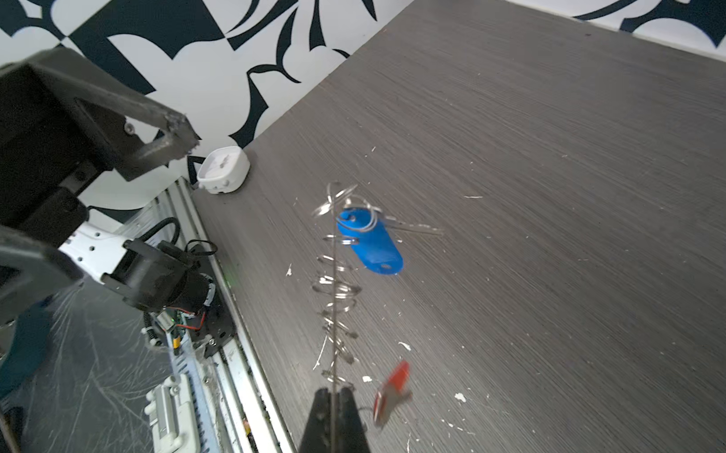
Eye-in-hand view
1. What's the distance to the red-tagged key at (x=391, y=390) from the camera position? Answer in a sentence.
From the lens, the red-tagged key at (x=391, y=390) is about 35 cm away.
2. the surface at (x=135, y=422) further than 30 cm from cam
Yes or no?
Yes
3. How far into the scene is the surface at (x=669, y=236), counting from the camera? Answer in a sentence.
From the look of it, the surface at (x=669, y=236) is 36 cm from the camera.
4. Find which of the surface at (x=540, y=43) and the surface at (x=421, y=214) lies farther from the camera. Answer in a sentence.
Between the surface at (x=421, y=214) and the surface at (x=540, y=43), the one that lies farther from the camera is the surface at (x=540, y=43).
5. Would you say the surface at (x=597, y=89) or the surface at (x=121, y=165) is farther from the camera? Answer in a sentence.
Comparing how far the surface at (x=597, y=89) and the surface at (x=121, y=165) are from the camera, the farther is the surface at (x=597, y=89).
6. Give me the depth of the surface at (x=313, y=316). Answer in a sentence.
The camera is separated from the surface at (x=313, y=316) by 42 cm.
